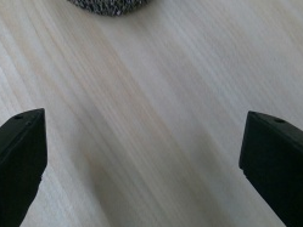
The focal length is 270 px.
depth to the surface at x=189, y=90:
130 mm.
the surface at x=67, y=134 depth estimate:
125 mm.
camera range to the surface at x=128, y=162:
125 mm.
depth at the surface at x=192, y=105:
129 mm.
